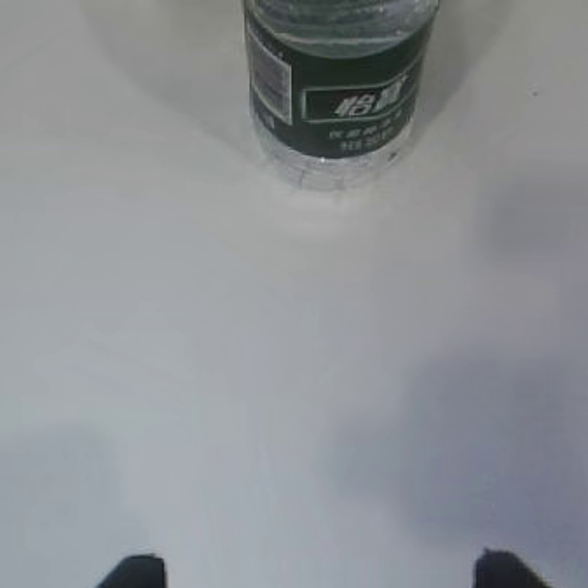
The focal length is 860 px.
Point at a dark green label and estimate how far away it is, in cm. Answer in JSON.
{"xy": [334, 109], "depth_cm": 27.2}
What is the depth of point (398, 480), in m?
0.296
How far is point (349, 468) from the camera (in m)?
0.297
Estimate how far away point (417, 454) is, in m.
0.299
